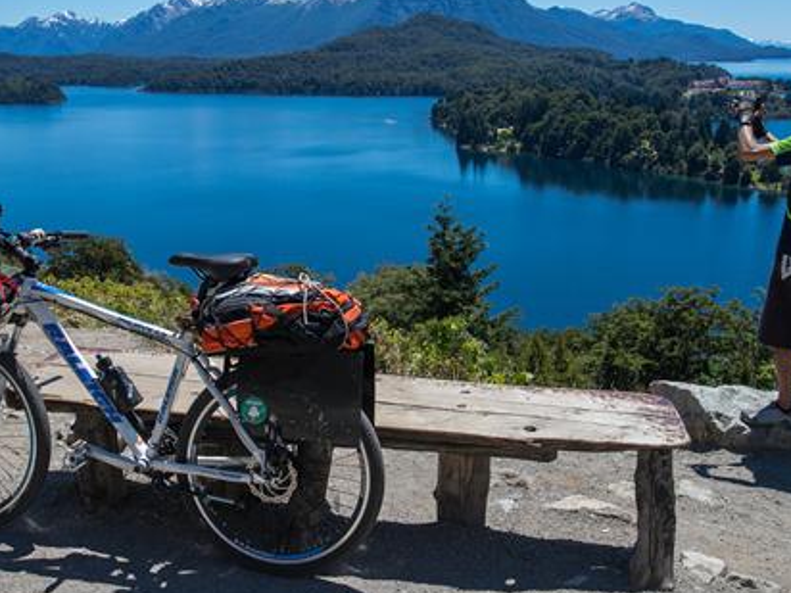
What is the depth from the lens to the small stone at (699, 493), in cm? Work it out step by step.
Edge pixels: (675, 485), (723, 500)
Actual span across the view ≈ 26.8 cm
Span in pixels = √((723 - 675)² + (500 - 485)²) = 50 px
Focal length ≈ 840 px
Depth = focal length × actual span / span in pixels = 840 × 26.8 / 50 = 450.2 cm
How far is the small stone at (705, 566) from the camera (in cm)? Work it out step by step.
Edge pixels: (680, 558), (724, 572)
Actual span across the view ≈ 20.1 cm
Span in pixels = √((724 - 680)² + (572 - 558)²) = 46 px
Depth = focal length × actual span / span in pixels = 840 × 20.1 / 46 = 367.0 cm
